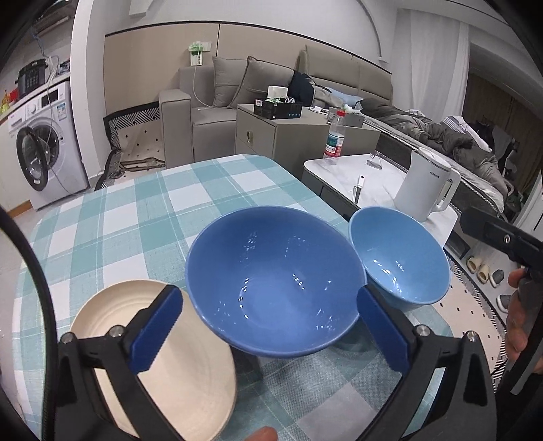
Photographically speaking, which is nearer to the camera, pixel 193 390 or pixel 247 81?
pixel 193 390

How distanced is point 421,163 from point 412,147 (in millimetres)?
930

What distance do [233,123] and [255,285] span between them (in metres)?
1.210

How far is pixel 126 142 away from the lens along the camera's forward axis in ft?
4.909

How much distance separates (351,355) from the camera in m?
0.202

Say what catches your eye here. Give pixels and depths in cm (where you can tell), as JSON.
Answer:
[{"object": "dark blue bowl", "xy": [275, 282], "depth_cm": 25.2}, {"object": "cream plate", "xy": [180, 370], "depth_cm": 15.9}, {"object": "grey sofa", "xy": [217, 102], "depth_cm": 146.7}, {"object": "lighter blue bowl", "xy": [400, 254], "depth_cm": 28.7}, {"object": "checked tablecloth", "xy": [136, 217], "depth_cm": 33.7}, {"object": "washing machine", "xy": [44, 142]}]

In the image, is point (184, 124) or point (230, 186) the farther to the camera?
point (184, 124)

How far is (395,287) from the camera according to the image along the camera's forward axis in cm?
27.1

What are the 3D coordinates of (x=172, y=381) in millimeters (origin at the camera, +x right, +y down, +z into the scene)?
(-98, 158, 149)

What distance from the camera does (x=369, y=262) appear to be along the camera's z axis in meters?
0.296

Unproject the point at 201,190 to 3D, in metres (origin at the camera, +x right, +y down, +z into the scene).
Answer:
(-0.143, -0.072, 0.417)

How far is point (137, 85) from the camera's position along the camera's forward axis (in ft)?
4.007

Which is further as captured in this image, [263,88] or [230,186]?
[263,88]

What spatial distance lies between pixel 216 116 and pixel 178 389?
1431 mm

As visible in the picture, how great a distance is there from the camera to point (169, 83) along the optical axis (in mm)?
1365

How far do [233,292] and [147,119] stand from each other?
1.947 m

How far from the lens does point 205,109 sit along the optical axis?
1.384 meters

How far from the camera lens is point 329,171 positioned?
29.98 inches
